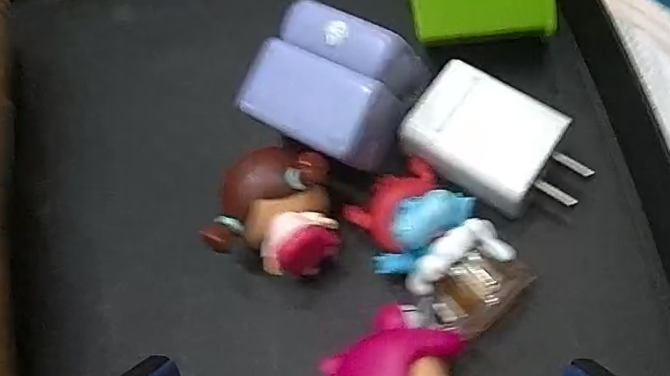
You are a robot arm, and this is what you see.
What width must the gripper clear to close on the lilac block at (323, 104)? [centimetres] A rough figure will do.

3 centimetres

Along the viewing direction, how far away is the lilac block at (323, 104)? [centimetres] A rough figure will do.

20 centimetres

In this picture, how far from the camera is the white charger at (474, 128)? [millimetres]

206 millimetres

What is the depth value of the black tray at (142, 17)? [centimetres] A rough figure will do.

27 centimetres

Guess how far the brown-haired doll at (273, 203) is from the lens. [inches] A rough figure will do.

8 inches

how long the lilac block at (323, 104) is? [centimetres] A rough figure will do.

5 centimetres

